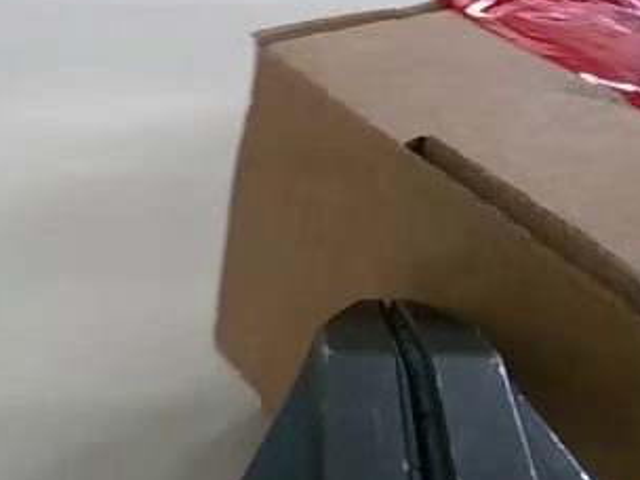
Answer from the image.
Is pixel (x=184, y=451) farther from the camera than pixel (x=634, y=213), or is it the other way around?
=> Pixel (x=184, y=451)
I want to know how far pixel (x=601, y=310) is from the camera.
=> Roughly 3.2 inches
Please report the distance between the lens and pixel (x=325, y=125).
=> Roughly 4.3 inches
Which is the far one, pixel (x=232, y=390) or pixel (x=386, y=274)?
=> Pixel (x=232, y=390)
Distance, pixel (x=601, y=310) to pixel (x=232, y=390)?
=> Roughly 3.0 inches
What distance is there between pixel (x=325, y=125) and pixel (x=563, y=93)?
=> Roughly 1.4 inches
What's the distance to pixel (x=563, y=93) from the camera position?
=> Roughly 4.7 inches
